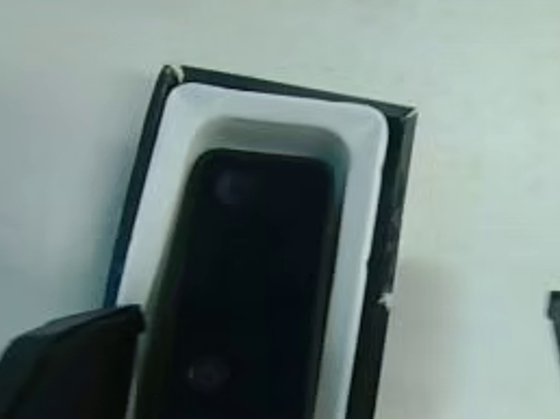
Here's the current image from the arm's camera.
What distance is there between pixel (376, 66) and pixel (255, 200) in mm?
approx 53 millimeters
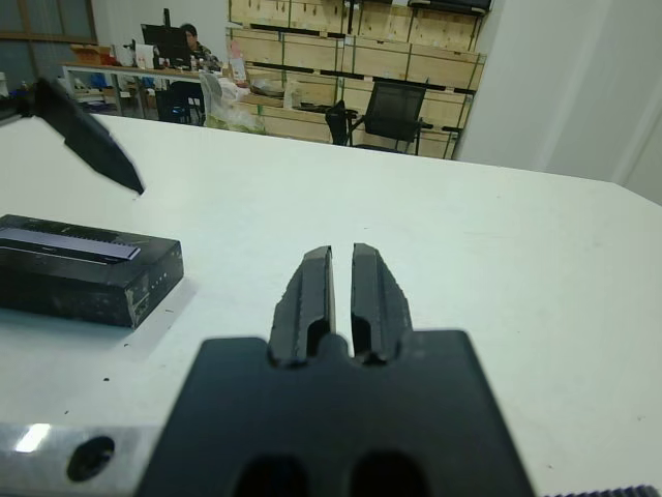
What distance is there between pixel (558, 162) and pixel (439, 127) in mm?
approx 958 millimeters
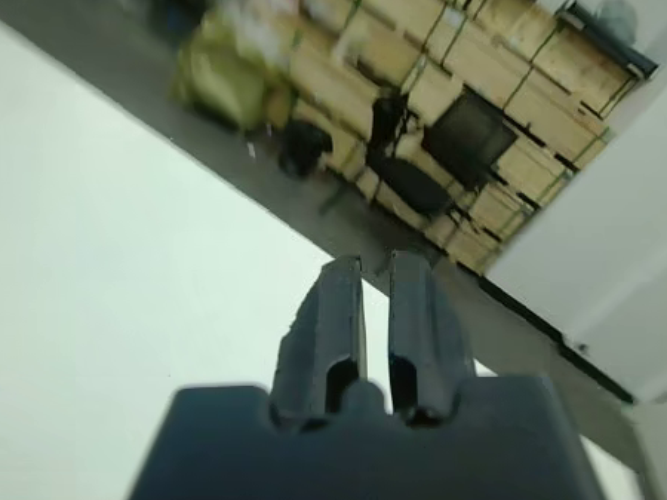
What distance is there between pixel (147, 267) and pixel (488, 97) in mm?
approx 2511 millimeters
